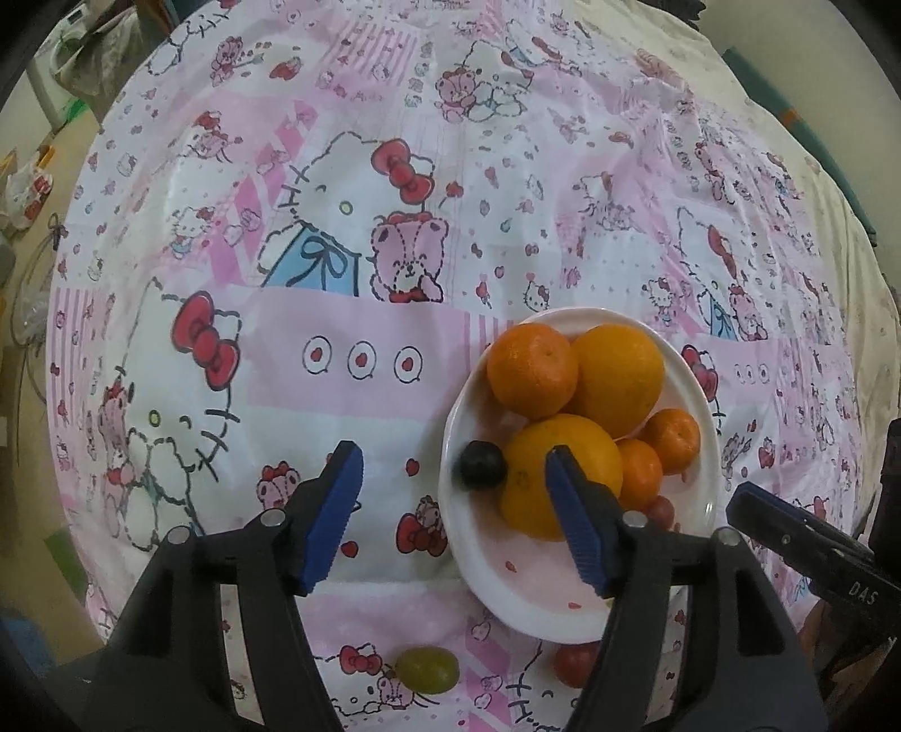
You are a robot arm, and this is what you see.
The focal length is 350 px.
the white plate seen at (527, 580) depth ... 156 millimeters
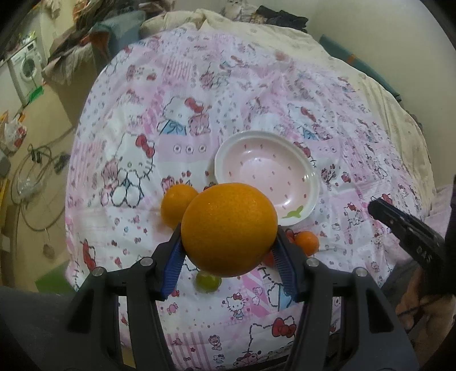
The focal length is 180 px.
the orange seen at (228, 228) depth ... 86 millimeters
